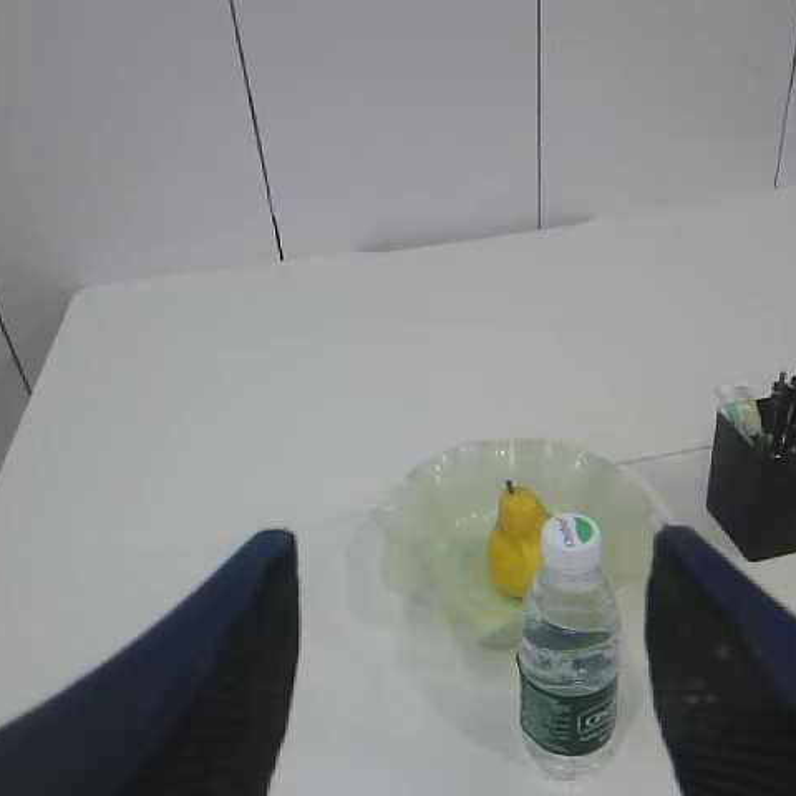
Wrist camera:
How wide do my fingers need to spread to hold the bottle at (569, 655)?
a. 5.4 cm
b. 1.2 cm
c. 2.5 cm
a
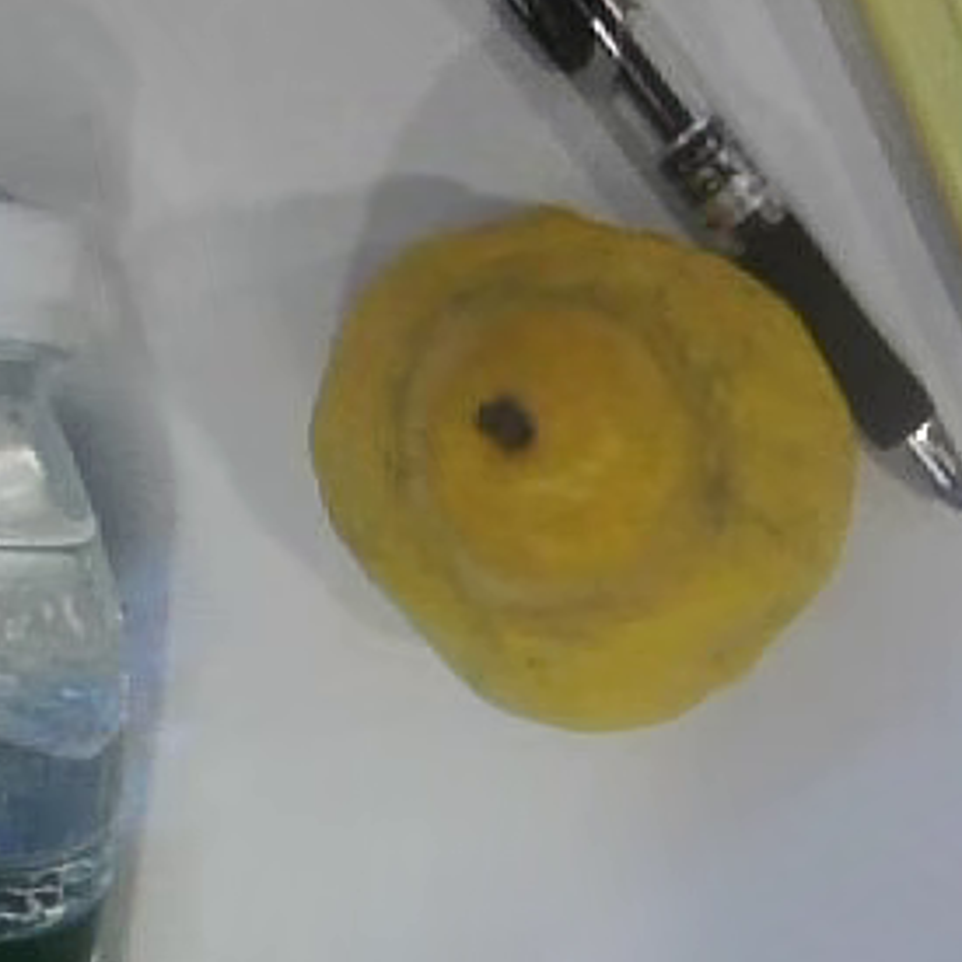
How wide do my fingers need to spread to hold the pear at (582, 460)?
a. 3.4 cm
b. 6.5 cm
b
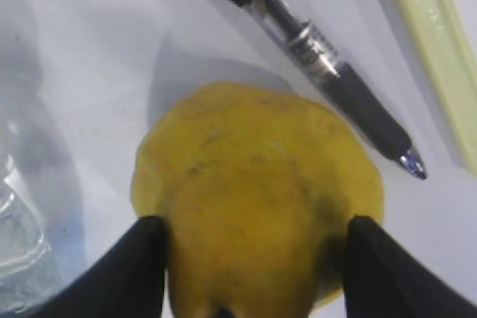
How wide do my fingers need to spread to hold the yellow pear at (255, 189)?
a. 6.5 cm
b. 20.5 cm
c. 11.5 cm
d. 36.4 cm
a
